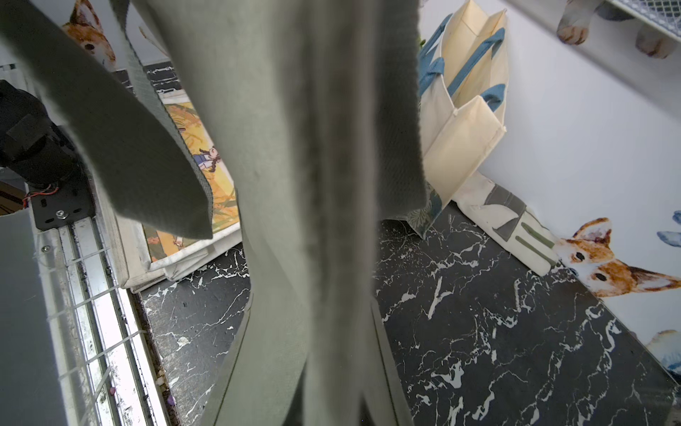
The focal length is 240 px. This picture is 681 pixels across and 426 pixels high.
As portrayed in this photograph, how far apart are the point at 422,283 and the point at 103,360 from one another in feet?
1.582

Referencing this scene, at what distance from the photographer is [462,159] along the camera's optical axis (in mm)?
322

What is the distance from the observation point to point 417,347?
1.247ft

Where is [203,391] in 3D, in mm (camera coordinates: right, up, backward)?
(-166, -214, -312)

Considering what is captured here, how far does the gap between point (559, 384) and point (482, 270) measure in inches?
7.54

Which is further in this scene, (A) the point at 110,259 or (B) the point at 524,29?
(B) the point at 524,29

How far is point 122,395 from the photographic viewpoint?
29.9 centimetres

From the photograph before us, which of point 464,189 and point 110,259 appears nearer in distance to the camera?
point 110,259

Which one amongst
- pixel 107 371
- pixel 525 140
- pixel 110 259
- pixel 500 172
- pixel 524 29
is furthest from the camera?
pixel 500 172

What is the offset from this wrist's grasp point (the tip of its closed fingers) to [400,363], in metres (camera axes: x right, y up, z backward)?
(0.102, -0.160, -0.271)

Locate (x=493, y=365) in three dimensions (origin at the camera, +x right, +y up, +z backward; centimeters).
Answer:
(26.5, -22.6, -38.6)

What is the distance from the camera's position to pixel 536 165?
499 millimetres

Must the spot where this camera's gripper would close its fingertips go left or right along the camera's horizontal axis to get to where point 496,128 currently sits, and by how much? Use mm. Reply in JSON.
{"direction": "right", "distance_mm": 185}

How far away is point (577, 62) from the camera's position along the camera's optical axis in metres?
0.396

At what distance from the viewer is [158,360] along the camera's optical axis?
0.328m

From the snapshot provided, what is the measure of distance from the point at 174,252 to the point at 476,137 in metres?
0.429

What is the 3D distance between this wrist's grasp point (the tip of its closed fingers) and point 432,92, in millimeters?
337

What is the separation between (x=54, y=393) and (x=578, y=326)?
0.812m

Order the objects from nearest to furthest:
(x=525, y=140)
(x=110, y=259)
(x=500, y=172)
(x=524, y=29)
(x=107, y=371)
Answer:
(x=107, y=371) < (x=110, y=259) < (x=524, y=29) < (x=525, y=140) < (x=500, y=172)

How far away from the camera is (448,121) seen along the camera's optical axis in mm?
284

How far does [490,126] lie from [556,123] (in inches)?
11.80

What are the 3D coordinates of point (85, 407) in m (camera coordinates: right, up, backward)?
(-0.299, -0.216, -0.289)

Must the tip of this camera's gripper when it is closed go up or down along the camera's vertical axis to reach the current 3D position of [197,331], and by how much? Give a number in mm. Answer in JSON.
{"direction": "down", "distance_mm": 102}

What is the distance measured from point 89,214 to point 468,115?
584mm

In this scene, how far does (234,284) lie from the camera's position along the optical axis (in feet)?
1.233

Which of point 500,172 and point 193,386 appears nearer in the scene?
point 193,386

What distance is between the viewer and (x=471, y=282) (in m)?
0.445
